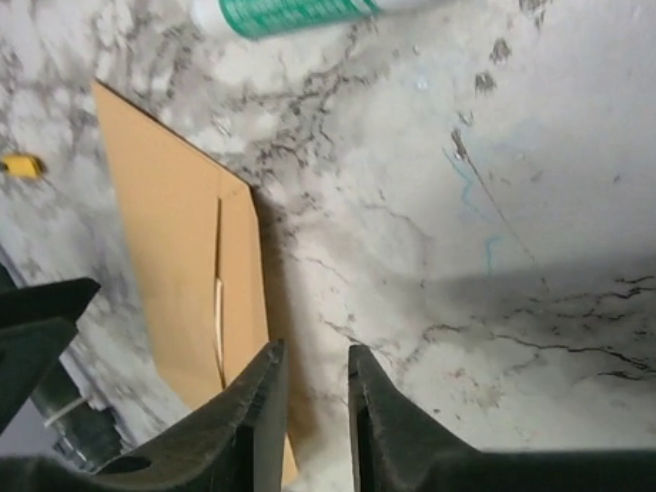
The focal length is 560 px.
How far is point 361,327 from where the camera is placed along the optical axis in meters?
0.190

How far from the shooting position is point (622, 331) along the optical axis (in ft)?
0.391

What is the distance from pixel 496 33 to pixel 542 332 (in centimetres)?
7.0

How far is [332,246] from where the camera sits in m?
0.183

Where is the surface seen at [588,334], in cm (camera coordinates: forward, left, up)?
(12.6, -6.0, -2.0)

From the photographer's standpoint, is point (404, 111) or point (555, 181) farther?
point (404, 111)

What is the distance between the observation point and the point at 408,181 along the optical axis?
147 millimetres

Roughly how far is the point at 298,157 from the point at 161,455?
11.7 cm

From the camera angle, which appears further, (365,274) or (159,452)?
(365,274)

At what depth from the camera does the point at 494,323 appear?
0.146 m

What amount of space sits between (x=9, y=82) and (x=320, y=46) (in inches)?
11.42

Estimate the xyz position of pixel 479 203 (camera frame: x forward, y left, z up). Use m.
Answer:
(0.133, -0.036, 0.010)

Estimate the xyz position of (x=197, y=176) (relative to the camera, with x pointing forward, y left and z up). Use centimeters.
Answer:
(22.7, 5.2, 2.8)

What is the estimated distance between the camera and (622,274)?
0.374 ft

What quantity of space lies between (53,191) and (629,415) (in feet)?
1.260

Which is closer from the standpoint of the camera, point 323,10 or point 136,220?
point 323,10

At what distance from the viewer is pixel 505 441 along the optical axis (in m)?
0.161

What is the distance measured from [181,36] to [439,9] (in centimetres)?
10.7

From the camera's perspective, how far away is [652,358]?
11.6 centimetres

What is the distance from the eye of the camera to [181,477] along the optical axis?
0.205 ft

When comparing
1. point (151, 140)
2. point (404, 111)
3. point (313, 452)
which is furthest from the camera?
point (313, 452)

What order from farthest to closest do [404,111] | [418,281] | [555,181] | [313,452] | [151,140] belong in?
1. [313,452]
2. [151,140]
3. [418,281]
4. [404,111]
5. [555,181]

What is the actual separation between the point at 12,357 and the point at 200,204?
14.5 cm
